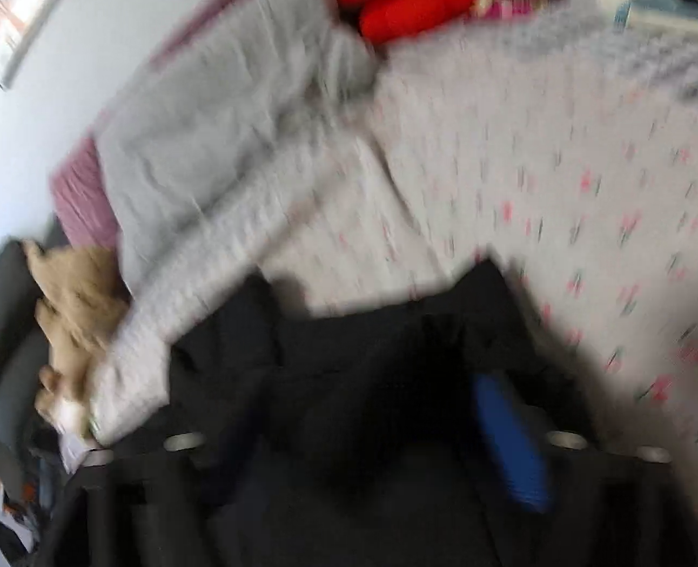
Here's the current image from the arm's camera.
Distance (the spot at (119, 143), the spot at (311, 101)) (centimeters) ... 53.3
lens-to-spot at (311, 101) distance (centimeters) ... 56.3
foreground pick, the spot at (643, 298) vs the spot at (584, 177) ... spot at (643, 298)
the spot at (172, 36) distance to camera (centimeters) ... 63.6
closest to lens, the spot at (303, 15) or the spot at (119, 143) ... spot at (303, 15)
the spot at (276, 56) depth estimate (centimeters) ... 59.9
